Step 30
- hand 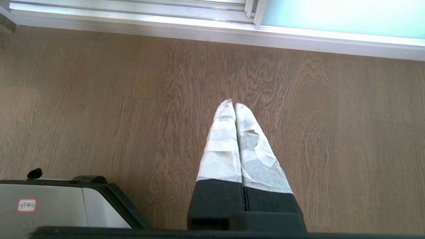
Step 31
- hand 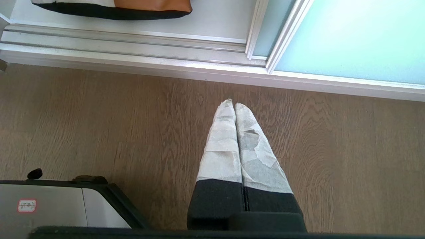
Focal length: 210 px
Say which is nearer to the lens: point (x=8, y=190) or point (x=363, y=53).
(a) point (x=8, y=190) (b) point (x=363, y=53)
a
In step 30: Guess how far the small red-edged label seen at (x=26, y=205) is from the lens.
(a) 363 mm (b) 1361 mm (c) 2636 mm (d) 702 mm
a
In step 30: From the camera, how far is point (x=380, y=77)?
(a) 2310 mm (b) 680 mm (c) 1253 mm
b
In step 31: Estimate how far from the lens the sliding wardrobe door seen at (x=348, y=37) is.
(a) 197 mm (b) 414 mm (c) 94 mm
b
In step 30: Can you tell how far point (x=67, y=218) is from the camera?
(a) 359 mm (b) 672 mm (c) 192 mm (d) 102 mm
a
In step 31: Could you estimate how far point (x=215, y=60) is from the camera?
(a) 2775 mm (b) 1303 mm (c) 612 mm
c
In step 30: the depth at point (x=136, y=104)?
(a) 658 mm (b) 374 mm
a
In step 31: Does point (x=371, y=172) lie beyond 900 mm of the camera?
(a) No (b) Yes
a
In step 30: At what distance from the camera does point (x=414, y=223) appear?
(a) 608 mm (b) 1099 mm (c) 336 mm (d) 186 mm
a
